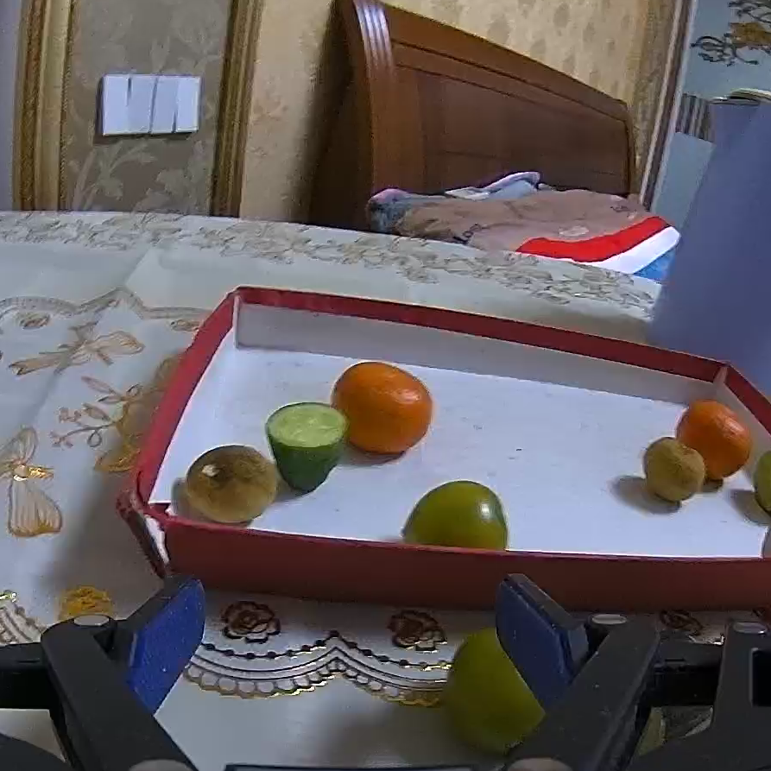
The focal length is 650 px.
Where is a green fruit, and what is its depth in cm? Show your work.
Location: (460, 513)
Edge pixels: (412, 510), (505, 516)
Size in the image = √((505 - 412)² + (516 - 510)²) = 93 px
Actual size ≈ 3.1 cm
Depth = focal length × actual size / size in the image = 650 × 3.1 / 93 = 21.7 cm
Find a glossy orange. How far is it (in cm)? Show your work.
Location: (388, 407)
Edge pixels: (331, 401), (432, 415)
Size in the image = √((432 - 331)² + (415 - 401)²) = 102 px
Actual size ≈ 4.4 cm
Depth = focal length × actual size / size in the image = 650 × 4.4 / 102 = 28.0 cm
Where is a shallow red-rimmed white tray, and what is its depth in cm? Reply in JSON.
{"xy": [546, 415], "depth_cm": 33.7}
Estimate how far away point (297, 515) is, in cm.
24.1
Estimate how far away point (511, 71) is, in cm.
151.4
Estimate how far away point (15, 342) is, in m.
0.331
